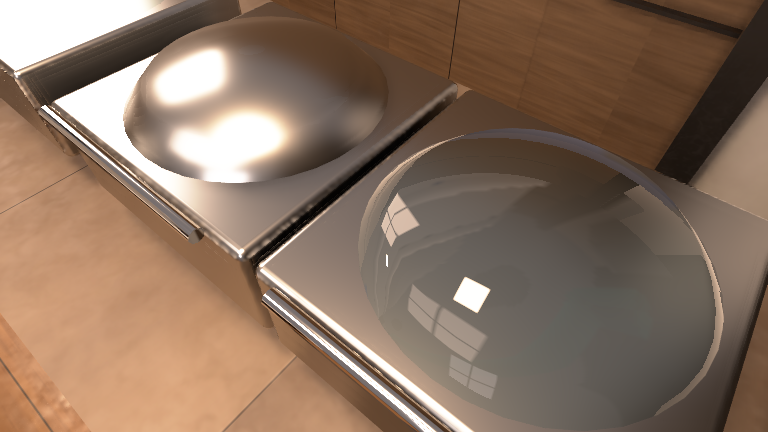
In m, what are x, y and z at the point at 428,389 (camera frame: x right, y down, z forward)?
(0.030, 0.118, 0.310)

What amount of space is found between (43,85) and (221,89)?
29.0 centimetres

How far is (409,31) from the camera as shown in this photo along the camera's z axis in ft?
8.113

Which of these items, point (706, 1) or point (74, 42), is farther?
point (706, 1)

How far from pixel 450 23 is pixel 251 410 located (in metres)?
2.186

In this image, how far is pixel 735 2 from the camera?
1.521 m

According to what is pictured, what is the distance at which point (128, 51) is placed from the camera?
25.07 inches

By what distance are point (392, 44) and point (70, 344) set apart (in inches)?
94.22

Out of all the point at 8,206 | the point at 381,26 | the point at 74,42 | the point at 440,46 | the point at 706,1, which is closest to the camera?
the point at 74,42

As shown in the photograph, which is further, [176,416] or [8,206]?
[8,206]

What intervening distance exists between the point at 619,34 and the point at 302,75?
1.771 m

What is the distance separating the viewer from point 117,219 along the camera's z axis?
67.3 centimetres

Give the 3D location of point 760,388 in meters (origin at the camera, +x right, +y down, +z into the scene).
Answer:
(0.435, 0.199, 0.524)

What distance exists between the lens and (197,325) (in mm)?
565

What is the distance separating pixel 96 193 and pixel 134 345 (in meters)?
0.288

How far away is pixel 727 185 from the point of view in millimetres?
1723

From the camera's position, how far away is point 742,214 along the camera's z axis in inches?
16.41

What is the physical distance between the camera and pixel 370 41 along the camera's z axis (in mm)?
2705

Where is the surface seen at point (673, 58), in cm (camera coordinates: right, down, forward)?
(110.8, -60.3, 173.7)

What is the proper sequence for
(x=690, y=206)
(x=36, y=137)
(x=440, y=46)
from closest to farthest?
(x=690, y=206)
(x=36, y=137)
(x=440, y=46)

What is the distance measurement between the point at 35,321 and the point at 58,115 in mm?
272

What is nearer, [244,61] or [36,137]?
[244,61]

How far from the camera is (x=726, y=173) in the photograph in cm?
169.9
